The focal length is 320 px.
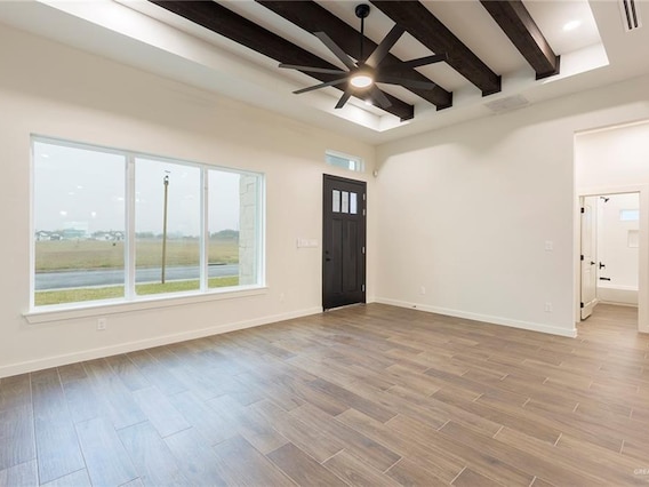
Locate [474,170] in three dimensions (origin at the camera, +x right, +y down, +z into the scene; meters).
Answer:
(2.54, -1.23, 5.38)

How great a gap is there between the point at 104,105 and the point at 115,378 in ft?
9.64

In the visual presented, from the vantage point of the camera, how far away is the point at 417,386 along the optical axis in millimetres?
2902

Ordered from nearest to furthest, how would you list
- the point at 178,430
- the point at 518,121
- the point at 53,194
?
1. the point at 178,430
2. the point at 53,194
3. the point at 518,121

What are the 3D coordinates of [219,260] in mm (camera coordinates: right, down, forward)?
(-1547, 245, 4849)

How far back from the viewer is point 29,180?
10.9 feet

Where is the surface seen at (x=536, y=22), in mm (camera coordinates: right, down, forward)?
(2264, -2359, 3380)

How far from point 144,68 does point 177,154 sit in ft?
3.35

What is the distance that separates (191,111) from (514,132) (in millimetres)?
4740

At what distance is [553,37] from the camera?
3.62 m

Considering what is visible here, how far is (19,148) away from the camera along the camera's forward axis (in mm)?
3275

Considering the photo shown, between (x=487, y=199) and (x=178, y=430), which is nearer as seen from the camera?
(x=178, y=430)

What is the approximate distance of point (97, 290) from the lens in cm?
386

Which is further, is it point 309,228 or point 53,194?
point 309,228

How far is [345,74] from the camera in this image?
11.0 feet

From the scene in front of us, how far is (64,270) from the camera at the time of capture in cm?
366

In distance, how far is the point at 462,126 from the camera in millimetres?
5521

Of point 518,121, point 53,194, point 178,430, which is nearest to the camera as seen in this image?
point 178,430

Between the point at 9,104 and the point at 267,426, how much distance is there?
152 inches

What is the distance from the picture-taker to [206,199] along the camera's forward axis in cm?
466

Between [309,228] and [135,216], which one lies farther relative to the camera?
[309,228]

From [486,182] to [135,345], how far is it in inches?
218

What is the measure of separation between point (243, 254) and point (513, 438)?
415 centimetres
